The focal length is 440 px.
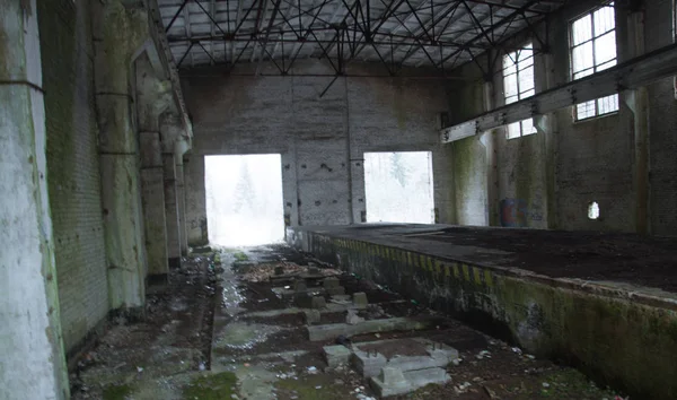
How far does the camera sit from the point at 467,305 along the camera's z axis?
4848 mm

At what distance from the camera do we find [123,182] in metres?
5.78

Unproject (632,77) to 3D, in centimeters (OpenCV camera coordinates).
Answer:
(612, -255, 917)

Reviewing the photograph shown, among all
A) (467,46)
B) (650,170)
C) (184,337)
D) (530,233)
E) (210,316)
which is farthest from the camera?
(467,46)

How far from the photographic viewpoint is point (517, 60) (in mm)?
15289

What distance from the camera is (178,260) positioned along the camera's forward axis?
11.2 metres

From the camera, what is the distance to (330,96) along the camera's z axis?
717 inches

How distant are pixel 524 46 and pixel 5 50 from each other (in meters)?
15.4

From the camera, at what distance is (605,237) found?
675cm

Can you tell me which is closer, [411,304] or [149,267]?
[411,304]

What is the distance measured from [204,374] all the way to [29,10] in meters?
3.06

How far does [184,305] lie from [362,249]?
3.25m

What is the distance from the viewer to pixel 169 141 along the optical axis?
11.2 meters

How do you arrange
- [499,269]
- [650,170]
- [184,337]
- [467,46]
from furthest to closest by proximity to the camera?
[467,46] > [650,170] > [184,337] > [499,269]

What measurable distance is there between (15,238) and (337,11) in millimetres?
12573

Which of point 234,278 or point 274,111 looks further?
point 274,111

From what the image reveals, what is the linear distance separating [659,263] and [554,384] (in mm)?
1806

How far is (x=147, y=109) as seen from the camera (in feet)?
27.3

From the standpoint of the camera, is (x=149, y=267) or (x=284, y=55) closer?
(x=149, y=267)

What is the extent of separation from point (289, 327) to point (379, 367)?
1.90 metres

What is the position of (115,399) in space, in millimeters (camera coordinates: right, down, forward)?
(-1789, 1599, 3535)

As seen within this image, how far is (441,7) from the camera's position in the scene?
536 inches

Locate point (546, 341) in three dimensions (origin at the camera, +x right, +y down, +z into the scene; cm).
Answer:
(174, 118, 368)
